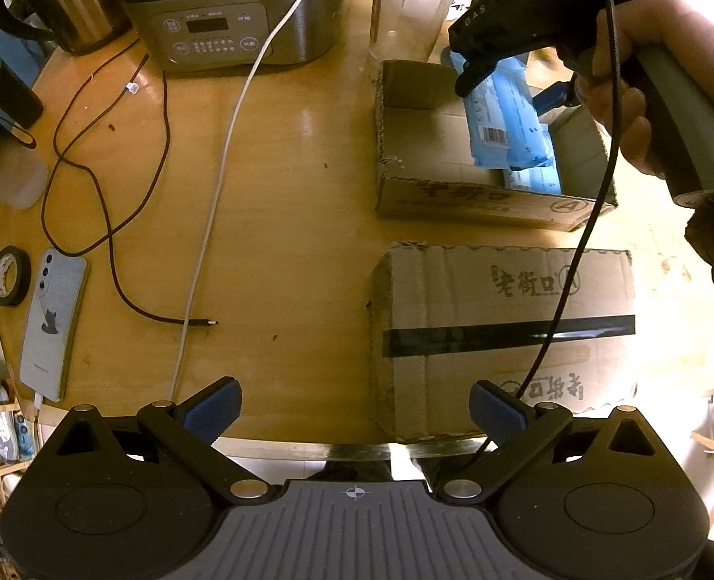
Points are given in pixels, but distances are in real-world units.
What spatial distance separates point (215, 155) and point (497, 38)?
0.911ft

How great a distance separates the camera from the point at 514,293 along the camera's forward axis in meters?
0.24

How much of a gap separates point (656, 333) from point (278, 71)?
560 millimetres

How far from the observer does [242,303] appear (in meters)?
0.30

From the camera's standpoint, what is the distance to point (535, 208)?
292mm

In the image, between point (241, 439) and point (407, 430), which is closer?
point (407, 430)

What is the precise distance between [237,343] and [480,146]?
0.25 m

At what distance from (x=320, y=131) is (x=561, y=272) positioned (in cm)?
25.9

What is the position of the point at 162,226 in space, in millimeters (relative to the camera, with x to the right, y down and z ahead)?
(-188, -63, 310)

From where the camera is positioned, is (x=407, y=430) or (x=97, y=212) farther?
(x=97, y=212)

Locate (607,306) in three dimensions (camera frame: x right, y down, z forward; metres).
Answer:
(0.205, 0.012, 0.243)

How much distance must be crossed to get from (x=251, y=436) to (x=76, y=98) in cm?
49.3

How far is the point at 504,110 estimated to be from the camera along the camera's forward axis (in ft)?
0.79

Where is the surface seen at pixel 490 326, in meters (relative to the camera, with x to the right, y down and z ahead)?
(0.090, 0.025, 0.232)

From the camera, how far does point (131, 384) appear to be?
283 millimetres

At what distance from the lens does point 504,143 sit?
0.24 m

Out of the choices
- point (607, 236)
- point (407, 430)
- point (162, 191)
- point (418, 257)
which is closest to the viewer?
point (407, 430)

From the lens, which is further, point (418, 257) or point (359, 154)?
point (359, 154)

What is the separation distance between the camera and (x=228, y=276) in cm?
30.8

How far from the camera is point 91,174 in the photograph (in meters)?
0.31

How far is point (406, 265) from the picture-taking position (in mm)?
233

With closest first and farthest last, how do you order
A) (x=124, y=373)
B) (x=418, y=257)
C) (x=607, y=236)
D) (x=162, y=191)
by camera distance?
(x=418, y=257), (x=124, y=373), (x=162, y=191), (x=607, y=236)

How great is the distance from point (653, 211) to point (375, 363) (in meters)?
0.44
